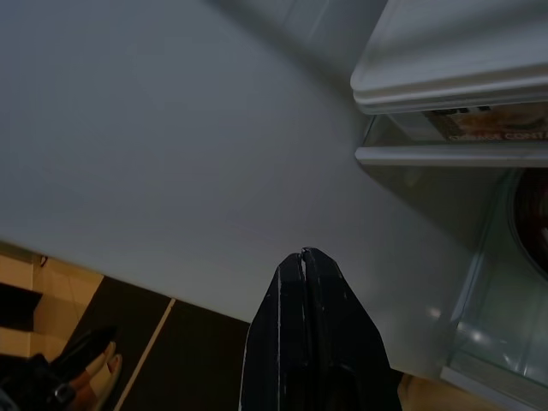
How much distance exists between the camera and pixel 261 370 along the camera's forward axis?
6.4cm

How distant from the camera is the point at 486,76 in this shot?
0.204 meters

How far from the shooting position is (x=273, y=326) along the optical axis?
70mm

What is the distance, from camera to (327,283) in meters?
0.081

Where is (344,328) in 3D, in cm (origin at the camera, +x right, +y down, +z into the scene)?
(1.4, 2.6, 6.9)

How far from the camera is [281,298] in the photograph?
7.8 cm

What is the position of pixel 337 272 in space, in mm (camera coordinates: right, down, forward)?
(16, 18, 88)

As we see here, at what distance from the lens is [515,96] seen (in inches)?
7.89

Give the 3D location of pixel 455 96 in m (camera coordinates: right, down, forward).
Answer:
(0.117, -0.066, 0.223)

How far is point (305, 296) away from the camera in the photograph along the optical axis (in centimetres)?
7.9

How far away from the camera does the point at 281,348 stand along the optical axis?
6.6 cm

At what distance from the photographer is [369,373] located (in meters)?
0.061
